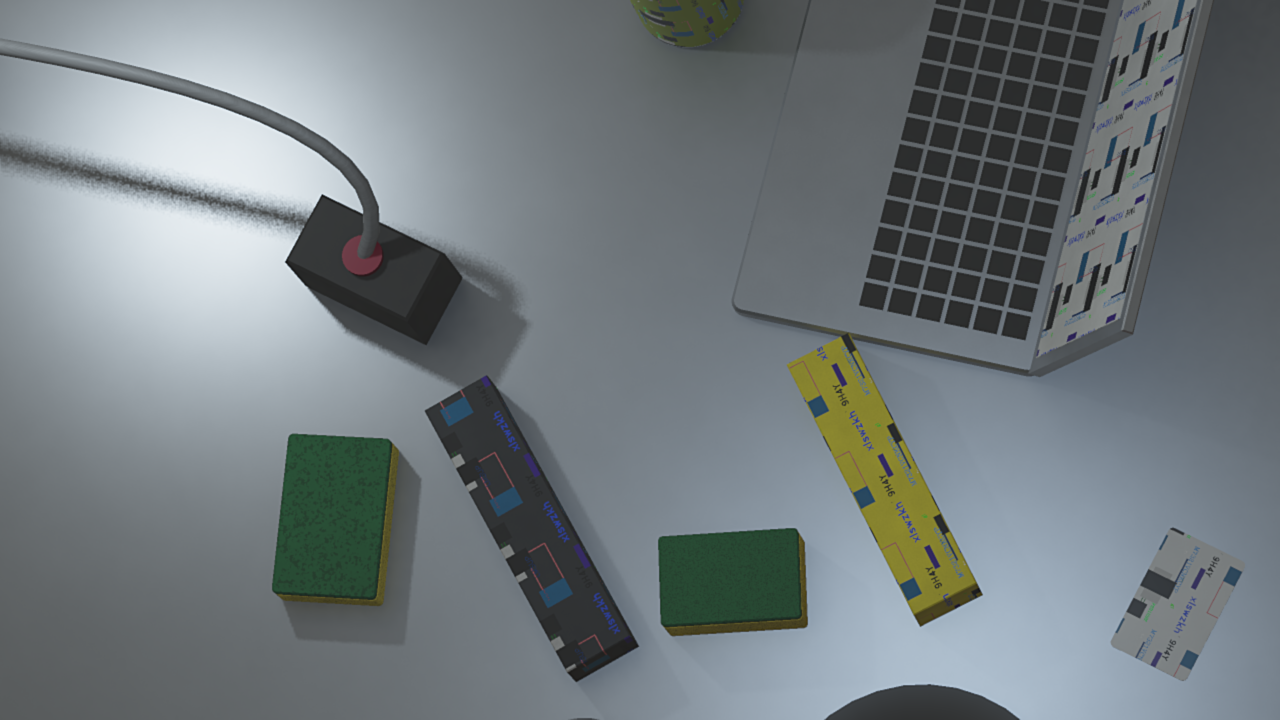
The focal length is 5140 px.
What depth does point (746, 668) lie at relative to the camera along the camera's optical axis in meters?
3.297

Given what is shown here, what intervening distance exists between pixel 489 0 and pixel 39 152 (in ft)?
1.053

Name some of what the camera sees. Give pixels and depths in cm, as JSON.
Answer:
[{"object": "box", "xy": [884, 480], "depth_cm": 327.2}]

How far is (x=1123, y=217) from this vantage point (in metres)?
3.190

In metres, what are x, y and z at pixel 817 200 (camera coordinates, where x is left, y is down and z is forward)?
(-0.116, -0.104, 3.353)

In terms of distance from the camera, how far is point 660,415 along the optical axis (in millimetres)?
3347

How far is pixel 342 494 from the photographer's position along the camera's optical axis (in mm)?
3340

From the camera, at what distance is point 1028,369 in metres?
3.302

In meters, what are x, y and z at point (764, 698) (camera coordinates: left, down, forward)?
(-0.080, 0.216, 3.290)

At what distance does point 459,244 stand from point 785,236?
21.9 centimetres

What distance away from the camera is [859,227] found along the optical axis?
3.344 m

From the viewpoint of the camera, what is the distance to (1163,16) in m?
3.237

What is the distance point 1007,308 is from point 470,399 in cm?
35.2

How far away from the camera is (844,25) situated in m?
3.379

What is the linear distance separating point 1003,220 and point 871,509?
0.214 metres
